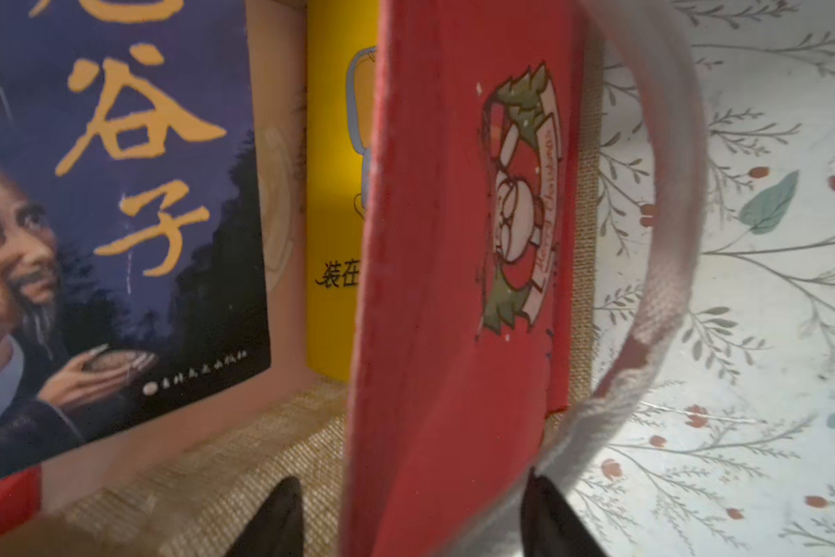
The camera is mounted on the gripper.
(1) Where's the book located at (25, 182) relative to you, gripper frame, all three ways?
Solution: 10.6cm to the left / 4.7cm up / 5.2cm forward
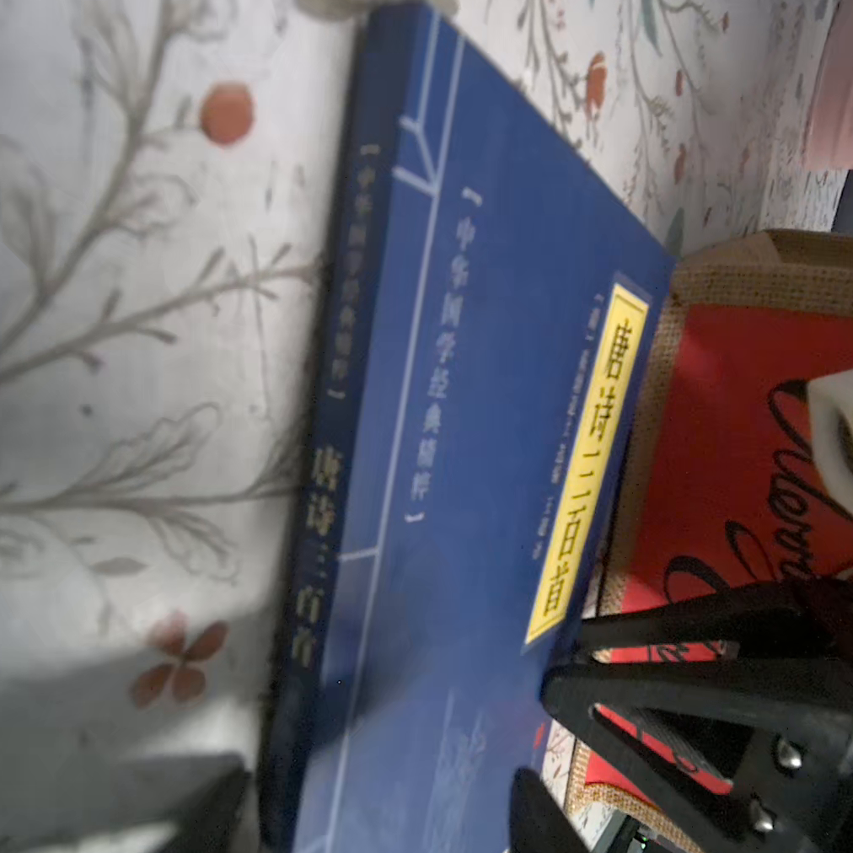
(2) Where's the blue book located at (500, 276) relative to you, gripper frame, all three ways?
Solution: 2.1cm to the right / 7.3cm up / 3.8cm forward
